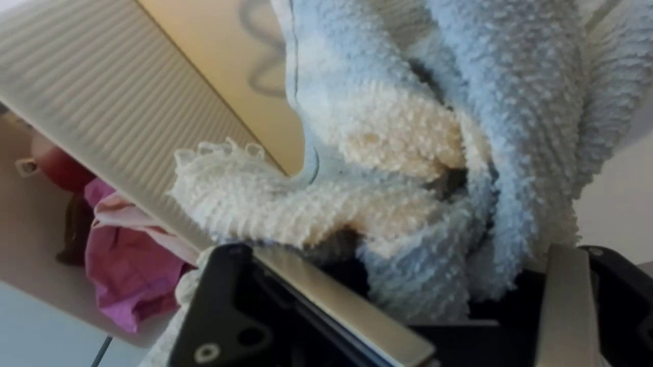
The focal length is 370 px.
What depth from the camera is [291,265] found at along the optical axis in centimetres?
9.9

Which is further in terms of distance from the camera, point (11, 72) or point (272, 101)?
point (272, 101)

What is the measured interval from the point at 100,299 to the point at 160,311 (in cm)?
6.8

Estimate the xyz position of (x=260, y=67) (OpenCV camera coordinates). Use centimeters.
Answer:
(-6.1, -10.6, 33.4)

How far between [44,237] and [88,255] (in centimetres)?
7.4

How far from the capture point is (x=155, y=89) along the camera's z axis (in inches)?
11.19

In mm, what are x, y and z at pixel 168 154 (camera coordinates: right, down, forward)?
(-118, -23, 275)

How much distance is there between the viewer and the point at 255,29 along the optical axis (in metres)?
0.309

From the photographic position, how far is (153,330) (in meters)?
0.501

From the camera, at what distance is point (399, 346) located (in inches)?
2.86

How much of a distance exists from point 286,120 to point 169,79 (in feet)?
0.373

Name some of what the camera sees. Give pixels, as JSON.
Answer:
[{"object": "cloth", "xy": [398, 127]}]

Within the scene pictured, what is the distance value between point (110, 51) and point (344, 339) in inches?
10.64

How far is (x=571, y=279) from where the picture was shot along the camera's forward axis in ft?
0.299

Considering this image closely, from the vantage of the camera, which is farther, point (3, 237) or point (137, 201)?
point (3, 237)

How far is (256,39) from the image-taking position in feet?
1.034

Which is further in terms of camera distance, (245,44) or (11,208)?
(11,208)

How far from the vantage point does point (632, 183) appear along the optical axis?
35.6 cm
